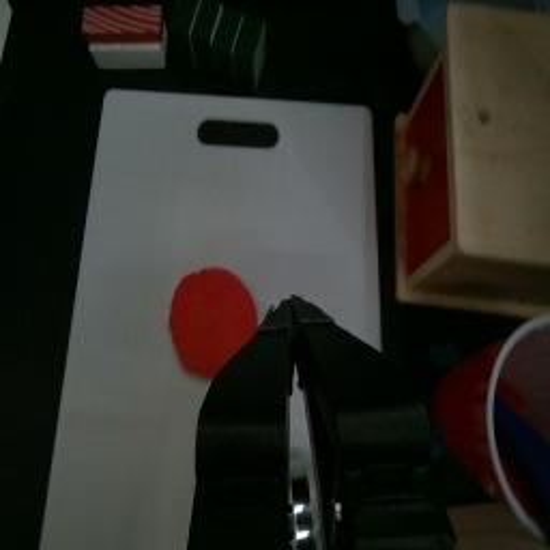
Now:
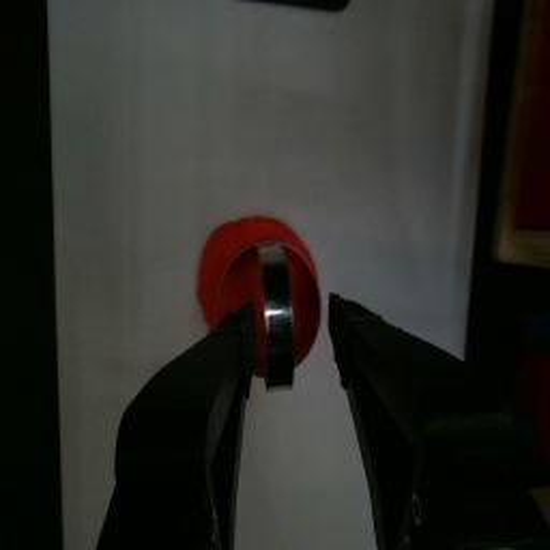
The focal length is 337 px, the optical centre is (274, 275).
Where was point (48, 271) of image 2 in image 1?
[78, 257]
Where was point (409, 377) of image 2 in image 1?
on the gripper
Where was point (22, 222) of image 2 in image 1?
[65, 223]
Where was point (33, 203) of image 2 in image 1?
[73, 210]
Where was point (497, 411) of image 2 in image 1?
on the gripper
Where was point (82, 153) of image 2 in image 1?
[109, 175]
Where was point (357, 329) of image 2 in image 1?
on the gripper
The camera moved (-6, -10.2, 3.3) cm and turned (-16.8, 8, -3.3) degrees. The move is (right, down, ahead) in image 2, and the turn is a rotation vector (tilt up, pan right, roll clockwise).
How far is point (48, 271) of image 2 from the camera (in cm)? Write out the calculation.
Same point in image 1: (78, 257)
Lens distortion: small
Without the rotation = (78, 257) rotated by (16.8, -8, 3.3) degrees = (-4, 130)
Parallax in y = 130 - 271 = -141 px
Pixels from centre = 130 - 275 = -145 px
Depth = (focal length * move down - pixels from centre * move ahead) / parallax = (337 * (-10.2) - (-145) * 3.3) / (-141) = (-3437.4 - (-478.5)) / (-141) = -2958.9 / (-141) = 21.0 cm
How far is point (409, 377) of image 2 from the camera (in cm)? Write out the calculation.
Same point in image 1: it moves with the camera, so can't triangulate
Estimated depth ~ 8.2 cm
